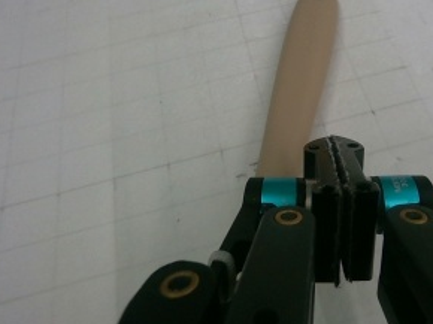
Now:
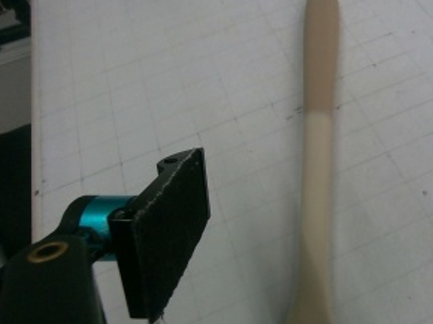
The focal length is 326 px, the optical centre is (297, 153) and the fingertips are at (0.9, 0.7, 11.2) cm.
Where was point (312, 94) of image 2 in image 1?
[274, 143]
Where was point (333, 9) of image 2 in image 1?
[330, 21]
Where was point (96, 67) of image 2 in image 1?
[8, 60]
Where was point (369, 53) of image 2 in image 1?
[369, 92]
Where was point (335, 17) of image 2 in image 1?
[330, 31]
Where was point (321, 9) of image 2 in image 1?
[311, 18]
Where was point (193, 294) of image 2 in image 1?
out of view
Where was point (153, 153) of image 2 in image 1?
[49, 198]
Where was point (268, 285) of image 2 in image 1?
out of view
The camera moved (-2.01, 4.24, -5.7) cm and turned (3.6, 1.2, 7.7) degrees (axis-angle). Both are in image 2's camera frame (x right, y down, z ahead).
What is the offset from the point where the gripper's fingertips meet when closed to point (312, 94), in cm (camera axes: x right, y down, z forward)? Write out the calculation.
Same point in image 1: (274, 143)
Lens distortion: small
Corrected for the turn = (274, 143) rotated by (-3.6, -1.2, -7.7) degrees = (267, 167)
Shift in y = 167 - 94 = 73 px
Pixels from centre = 167 - 153 = 14 px
Depth = (focal length * move down - pixels from centre * move ahead) / shift = (326 * 4.24 - 14 * (-5.7)) / 73 = (1382.24 - (-79.8)) / 73 = 1462.04 / 73 = 20.0 cm
Right of the camera = (x - centre x) * depth / focal length = (312 - 297) * 20.0 / 326 = 0.9 cm
Down from the camera = (y - centre y) * depth / focal length = (94 - 153) * 20.0 / 326 = -3.6 cm
Offset = (right, down, depth) - fingertips = (0.9, -3.6, 20.0) - (0.9, 0.7, 11.2) = (0.0, -4.3, 8.8) cm
Would the fingertips close on that exact spot? no
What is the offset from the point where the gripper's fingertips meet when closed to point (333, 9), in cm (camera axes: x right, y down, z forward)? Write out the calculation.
Same point in image 1: (330, 21)
Lens distortion: small
Corrected for the turn = (330, 21) rotated by (-3.6, -1.2, -7.7) degrees = (306, 42)
Shift in y = 42 - 9 = 33 px
Pixels from centre = 42 - 153 = -111 px
Depth = (focal length * move down - pixels from centre * move ahead) / shift = (326 * 4.24 - (-111) * (-5.7)) / 33 = (1382.24 - 632.7) / 33 = 749.54 / 33 = 22.7 cm
Right of the camera = (x - centre x) * depth / focal length = (333 - 297) * 22.7 / 326 = 2.5 cm
Down from the camera = (y - centre y) * depth / focal length = (9 - 153) * 22.7 / 326 = -10.0 cm
Offset = (right, down, depth) - fingertips = (2.5, -10.0, 22.7) - (0.9, 0.7, 11.2) = (1.6, -10.7, 11.5) cm
Would the fingertips close on that exact spot? no
